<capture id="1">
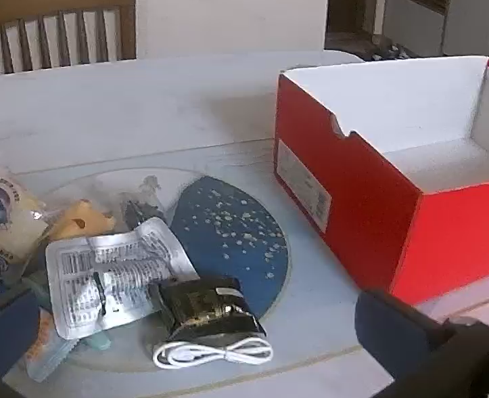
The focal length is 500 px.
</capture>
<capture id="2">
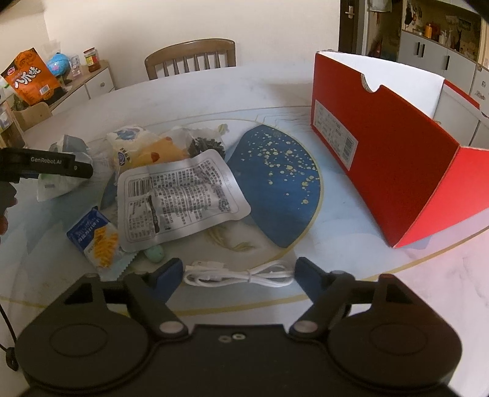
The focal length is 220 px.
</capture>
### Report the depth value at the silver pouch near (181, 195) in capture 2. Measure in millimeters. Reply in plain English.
Depth: 175 mm.

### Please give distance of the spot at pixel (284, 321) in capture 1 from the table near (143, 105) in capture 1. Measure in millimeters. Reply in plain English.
Estimated: 379 mm.

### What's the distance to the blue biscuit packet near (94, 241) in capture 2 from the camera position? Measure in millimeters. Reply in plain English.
About 173 mm.

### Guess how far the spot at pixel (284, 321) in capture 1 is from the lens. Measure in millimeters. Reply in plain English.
Around 352 mm.

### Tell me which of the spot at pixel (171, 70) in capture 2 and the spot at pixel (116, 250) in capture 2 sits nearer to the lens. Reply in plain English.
Going with the spot at pixel (116, 250) in capture 2.

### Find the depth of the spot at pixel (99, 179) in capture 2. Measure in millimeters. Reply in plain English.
Somewhere near 256 mm.

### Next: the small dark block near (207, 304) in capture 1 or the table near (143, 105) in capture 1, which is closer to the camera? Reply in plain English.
The small dark block is closer.

